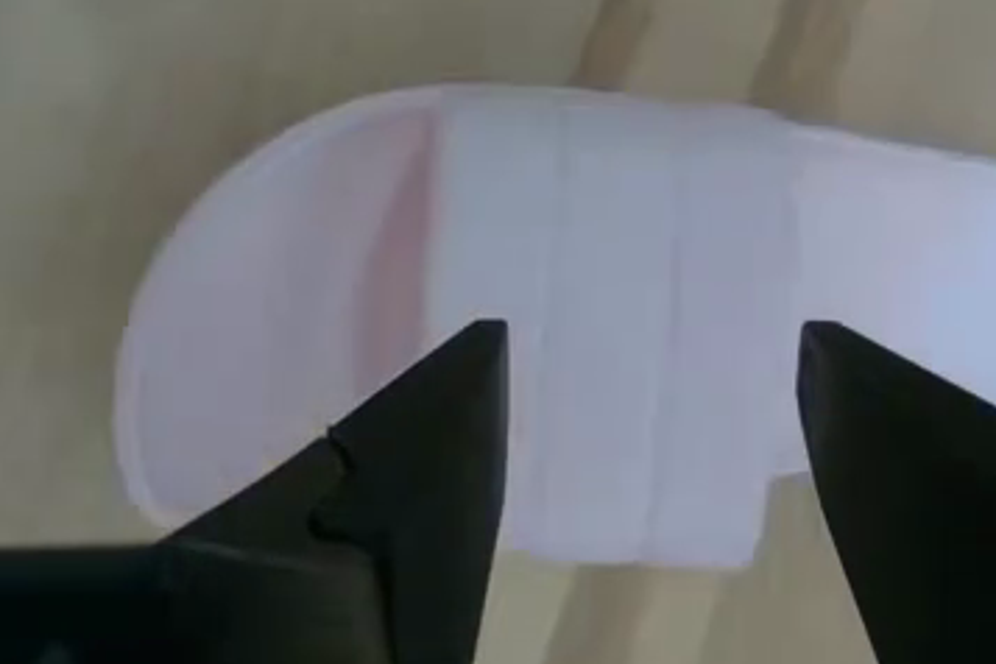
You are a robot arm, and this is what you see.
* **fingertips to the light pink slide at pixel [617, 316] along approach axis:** 6cm.
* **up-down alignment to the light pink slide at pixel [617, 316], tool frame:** 2cm down.
